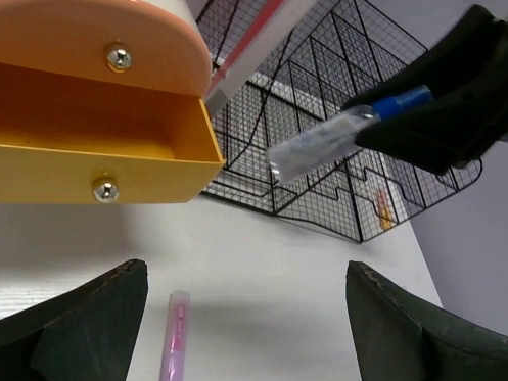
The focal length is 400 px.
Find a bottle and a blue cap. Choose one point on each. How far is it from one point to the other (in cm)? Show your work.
Bottle: at (326, 143), depth ≈ 31.1 cm
Blue cap: at (390, 107), depth ≈ 30.6 cm
Difference in the image plane ≈ 5.6 cm
Depth difference = 31.1 − 30.6 = 0.5 cm
Distance = √(difference in the image plane² + depth difference²) = √(5.6² + 0.5²) = 5.6 cm
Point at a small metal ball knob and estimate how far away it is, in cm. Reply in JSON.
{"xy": [106, 190], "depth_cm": 34.2}
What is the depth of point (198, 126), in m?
0.417
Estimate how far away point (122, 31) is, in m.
0.310
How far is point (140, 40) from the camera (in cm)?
32.3
